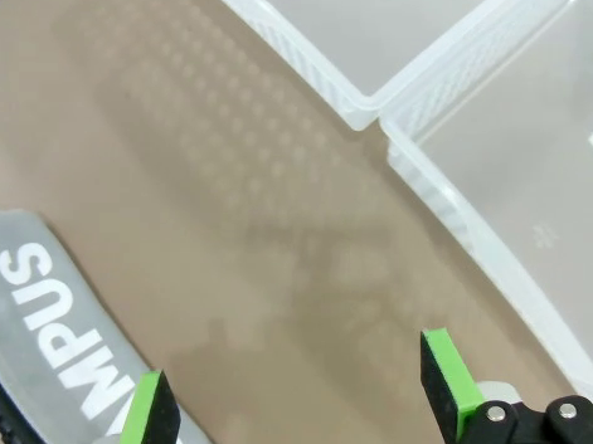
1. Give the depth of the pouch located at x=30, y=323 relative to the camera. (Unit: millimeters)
about 206 millimeters
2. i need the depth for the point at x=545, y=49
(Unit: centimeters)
about 25.2 centimeters
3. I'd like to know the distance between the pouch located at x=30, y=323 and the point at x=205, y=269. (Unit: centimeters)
about 10.2 centimeters
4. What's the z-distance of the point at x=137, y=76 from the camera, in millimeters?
about 269 millimeters
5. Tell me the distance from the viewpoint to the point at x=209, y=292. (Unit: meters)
about 0.253 meters
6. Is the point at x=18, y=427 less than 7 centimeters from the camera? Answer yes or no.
no
